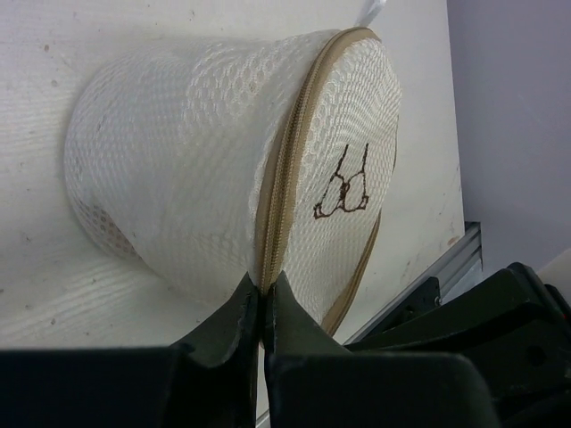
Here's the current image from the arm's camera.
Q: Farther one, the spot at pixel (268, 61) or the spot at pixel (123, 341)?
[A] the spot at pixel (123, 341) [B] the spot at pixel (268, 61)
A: [A]
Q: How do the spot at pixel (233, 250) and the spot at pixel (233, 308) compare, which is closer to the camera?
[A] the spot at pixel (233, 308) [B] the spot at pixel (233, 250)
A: [A]
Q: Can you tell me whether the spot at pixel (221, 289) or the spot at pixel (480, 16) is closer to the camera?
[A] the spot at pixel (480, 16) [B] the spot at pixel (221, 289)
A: [B]
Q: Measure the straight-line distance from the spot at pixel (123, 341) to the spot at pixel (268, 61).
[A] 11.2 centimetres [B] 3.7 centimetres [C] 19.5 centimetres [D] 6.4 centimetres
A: [C]
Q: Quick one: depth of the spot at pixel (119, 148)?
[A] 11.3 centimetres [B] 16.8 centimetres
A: [B]
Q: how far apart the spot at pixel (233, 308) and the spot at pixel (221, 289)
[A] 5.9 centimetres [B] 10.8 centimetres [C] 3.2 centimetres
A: [A]
